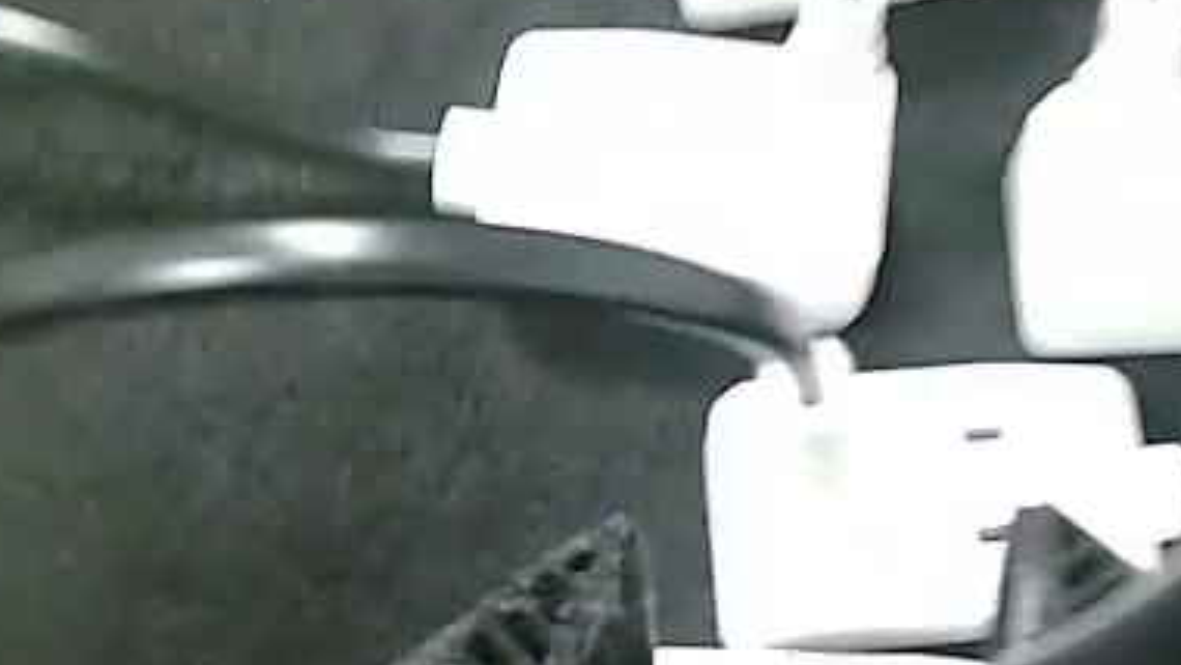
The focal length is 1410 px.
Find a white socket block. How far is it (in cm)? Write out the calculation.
Position in the image: (865, 508)
Endpoints: (948, 368), (957, 642)
Size in pixels = sqrt((957 - 948)^2 + (642 - 368)^2) = 274 px
Real size ≈ 3.3 cm
Depth = focal length * real size / size in pixels = 1410 * 3.3 / 274 = 17.0 cm
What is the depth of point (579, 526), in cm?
17.4
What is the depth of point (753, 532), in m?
0.157
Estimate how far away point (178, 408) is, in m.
0.177
